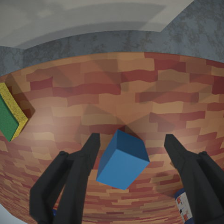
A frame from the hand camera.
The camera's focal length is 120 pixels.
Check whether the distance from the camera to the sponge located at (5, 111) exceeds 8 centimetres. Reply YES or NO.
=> YES.
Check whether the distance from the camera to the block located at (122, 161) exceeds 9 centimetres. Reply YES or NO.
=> YES.
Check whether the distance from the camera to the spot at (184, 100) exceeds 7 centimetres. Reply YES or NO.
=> YES.
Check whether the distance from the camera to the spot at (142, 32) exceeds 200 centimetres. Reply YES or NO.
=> NO.
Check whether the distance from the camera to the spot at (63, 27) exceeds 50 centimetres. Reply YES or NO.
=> YES.
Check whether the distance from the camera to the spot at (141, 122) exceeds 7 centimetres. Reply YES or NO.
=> YES.
